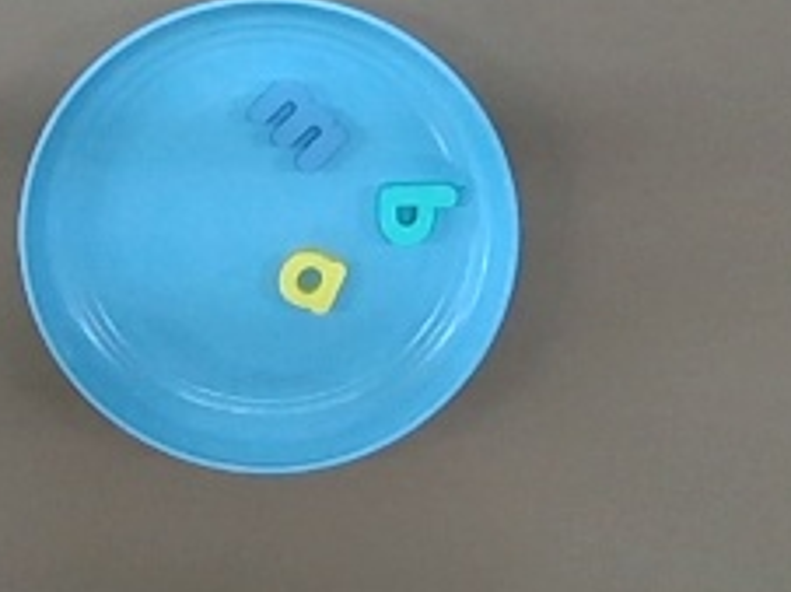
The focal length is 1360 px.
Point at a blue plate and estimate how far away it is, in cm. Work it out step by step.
Position in the image: (267, 236)
Edges: (19, 234), (516, 234)
Span in the image = 516 - 19 = 497 px
Physical span ~ 19.6 cm
Depth = focal length * physical span / span in the image = 1360 * 19.6 / 497 = 53.6 cm
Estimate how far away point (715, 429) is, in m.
0.59
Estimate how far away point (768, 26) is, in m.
0.55
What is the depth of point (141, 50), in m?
0.53
